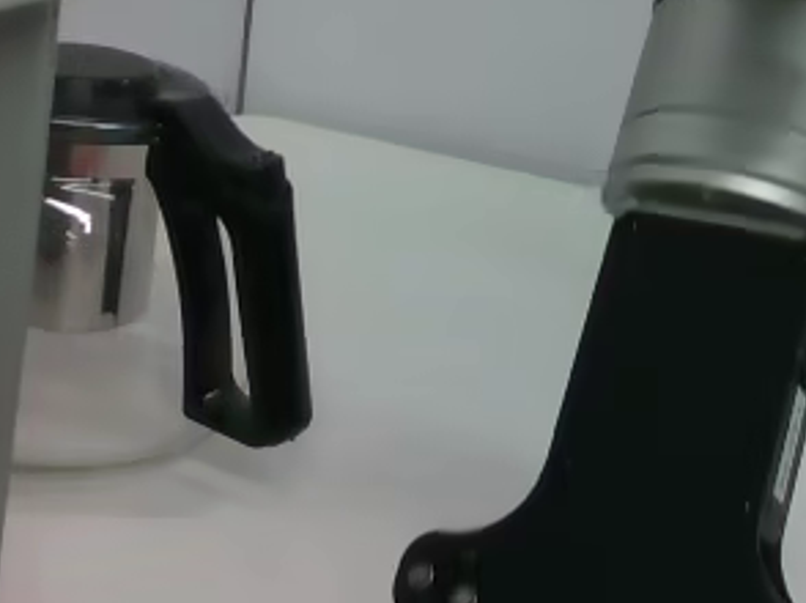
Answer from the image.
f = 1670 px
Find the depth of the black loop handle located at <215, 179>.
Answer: It's roughly 50.0 cm from the lens.
